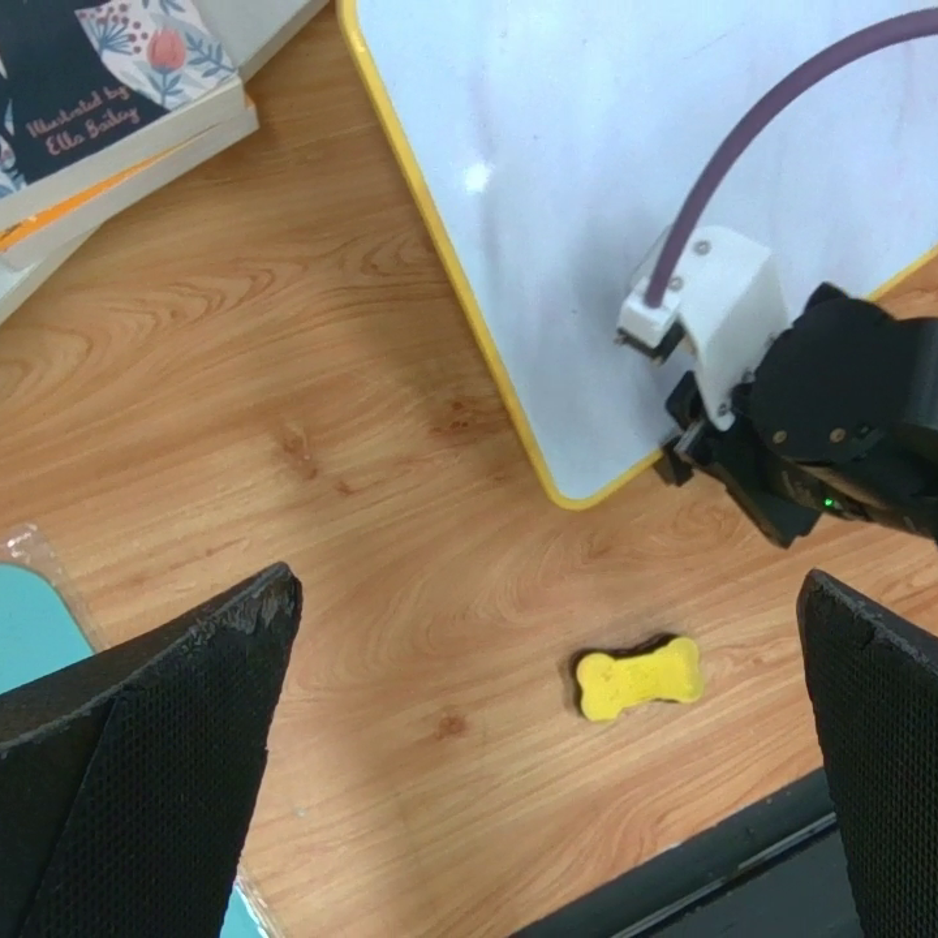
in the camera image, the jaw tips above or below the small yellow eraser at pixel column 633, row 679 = above
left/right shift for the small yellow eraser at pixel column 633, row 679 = right 46 millimeters
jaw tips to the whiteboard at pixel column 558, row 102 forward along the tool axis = 276 millimeters
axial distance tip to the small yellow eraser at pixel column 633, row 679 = 134 millimeters
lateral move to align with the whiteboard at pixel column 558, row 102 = right 2 millimeters
